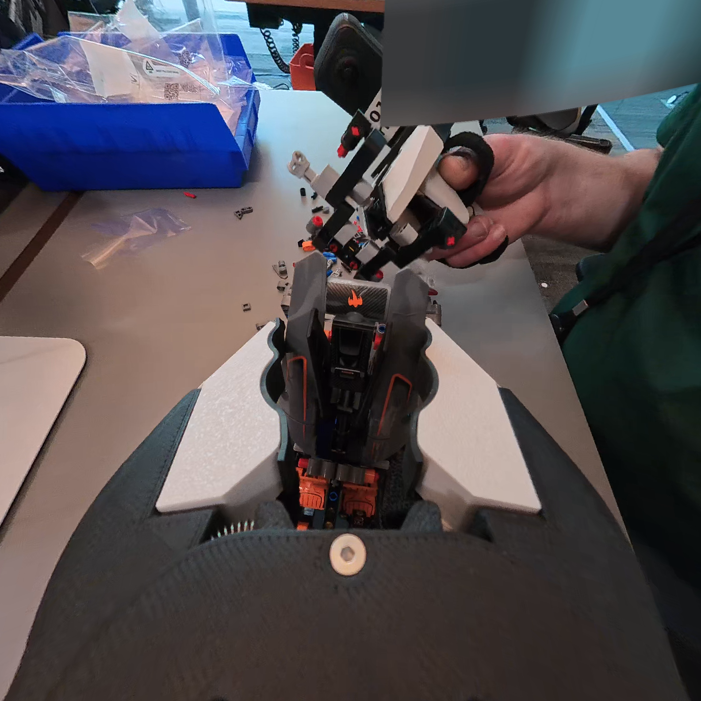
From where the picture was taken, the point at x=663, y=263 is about 8.8 inches away.
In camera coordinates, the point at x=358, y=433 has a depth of 5.6 inches.
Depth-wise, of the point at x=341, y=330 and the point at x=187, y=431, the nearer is the point at x=187, y=431.
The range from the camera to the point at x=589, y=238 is 10.9 inches.
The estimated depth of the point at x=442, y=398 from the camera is 3.4 inches.
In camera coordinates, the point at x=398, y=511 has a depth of 6.7 inches.
